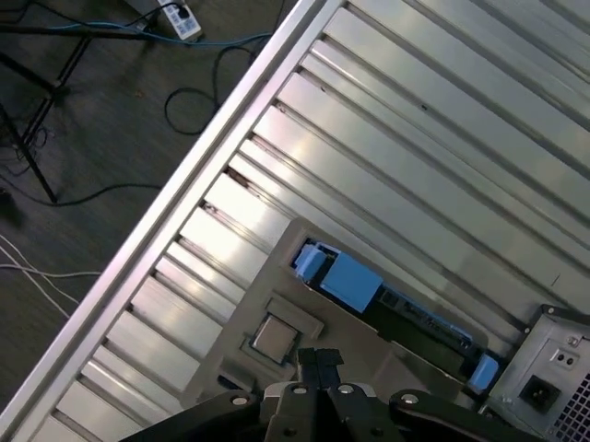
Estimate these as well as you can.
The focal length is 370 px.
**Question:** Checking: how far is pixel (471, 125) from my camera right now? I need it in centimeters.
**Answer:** 35.5 cm

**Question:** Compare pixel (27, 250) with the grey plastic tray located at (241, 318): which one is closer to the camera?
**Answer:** The grey plastic tray located at (241, 318)

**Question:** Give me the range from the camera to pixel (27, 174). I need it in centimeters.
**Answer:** 118.5 cm

